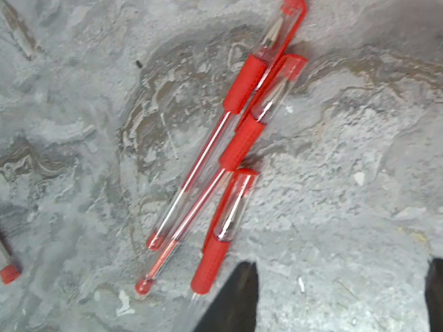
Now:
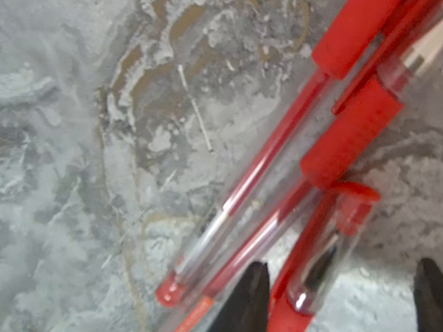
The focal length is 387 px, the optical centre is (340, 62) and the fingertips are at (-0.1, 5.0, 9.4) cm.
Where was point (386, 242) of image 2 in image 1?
[266, 201]
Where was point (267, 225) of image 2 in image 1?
[204, 196]
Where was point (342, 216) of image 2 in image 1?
[241, 186]
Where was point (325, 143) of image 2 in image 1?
[230, 148]
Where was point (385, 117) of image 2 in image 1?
[257, 132]
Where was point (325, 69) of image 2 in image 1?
[229, 110]
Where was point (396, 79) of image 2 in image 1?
[259, 112]
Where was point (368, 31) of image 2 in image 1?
[247, 90]
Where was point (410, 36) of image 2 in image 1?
[266, 91]
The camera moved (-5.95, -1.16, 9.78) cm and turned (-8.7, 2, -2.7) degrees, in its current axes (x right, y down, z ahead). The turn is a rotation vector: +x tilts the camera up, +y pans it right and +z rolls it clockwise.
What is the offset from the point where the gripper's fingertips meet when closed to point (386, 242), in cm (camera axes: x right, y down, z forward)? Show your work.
Match in image 1: (266, 201)
Lens distortion: small
Without the rotation = (266, 201) rotated by (8.7, -2, 2.7) degrees = (250, 135)
Shift in x = 250 - 386 = -136 px
Pixels from centre = 250 - 340 = -90 px
Depth = (focal length · move right - pixels from centre · move ahead) / shift = (387 · (-5.95) - (-90) · 9.78) / (-136) = (-2302.65 - (-880.2)) / (-136) = -1422.45 / (-136) = 10.5 cm
Right of the camera ≈ 1.3 cm
Down from the camera ≈ 4.6 cm
Offset = (right, down, depth) - fingertips = (1.3, 4.6, 10.5) - (-0.1, 5.0, 9.4) = (1.4, -0.4, 1.1) cm
Between the fingers? maybe
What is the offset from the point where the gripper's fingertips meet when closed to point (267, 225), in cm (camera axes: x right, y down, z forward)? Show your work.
Match in image 1: (204, 196)
Lens distortion: small
Without the rotation = (204, 196) rotated by (8.7, -2, 2.7) degrees = (190, 128)
Shift in y = 128 - 225 = -97 px
Pixels from centre = 128 - 62 = 66 px
Depth = (focal length · move down - pixels from centre · move ahead) / shift = (387 · (-1.16) - 66 · 9.78) / (-97) = (-448.92 - 645.48) / (-97) = -1094.4 / (-97) = 11.3 cm
Right of the camera ≈ -2.1 cm
Down from the camera ≈ 4.4 cm
Offset = (right, down, depth) - fingertips = (-2.1, 4.4, 11.3) - (-0.1, 5.0, 9.4) = (-2.0, -0.6, 1.9) cm
Between the fingers? no
